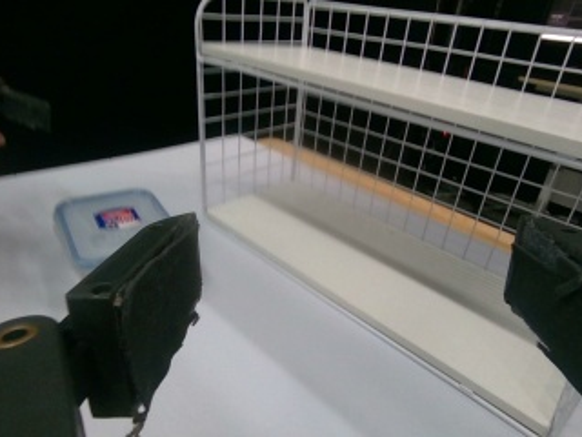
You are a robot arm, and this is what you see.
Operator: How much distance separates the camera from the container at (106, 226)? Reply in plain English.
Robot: Close to 365 millimetres.
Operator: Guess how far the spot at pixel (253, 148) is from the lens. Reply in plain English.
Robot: The spot at pixel (253, 148) sits about 741 millimetres away.
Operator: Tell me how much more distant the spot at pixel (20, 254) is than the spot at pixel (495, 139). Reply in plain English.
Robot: About 163 millimetres further away.
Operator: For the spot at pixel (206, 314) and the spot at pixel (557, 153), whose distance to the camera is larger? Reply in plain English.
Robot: The spot at pixel (206, 314) lies farther out.
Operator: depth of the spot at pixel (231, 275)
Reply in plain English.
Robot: Looks like 400 millimetres.
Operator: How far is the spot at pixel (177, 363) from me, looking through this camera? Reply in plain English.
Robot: Estimated at 301 millimetres.
